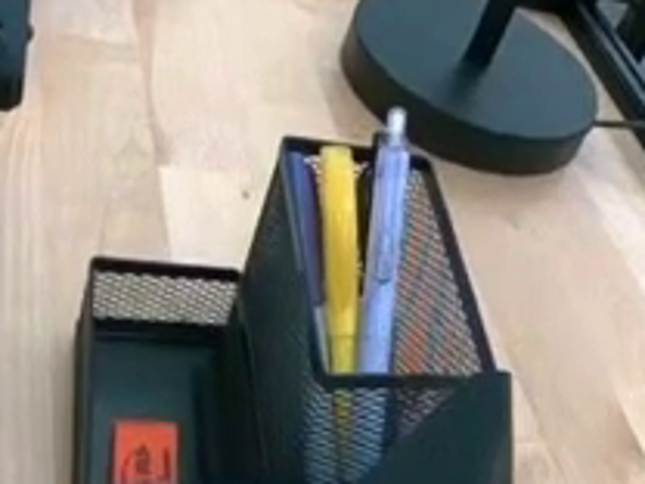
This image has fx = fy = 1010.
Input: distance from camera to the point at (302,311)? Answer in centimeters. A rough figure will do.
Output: 30 cm
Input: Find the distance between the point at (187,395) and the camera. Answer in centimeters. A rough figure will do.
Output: 37 cm
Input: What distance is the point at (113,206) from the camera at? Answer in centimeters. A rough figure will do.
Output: 43 cm
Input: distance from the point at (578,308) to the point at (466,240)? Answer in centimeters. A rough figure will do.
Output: 6 cm
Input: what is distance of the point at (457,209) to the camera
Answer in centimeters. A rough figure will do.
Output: 50 cm
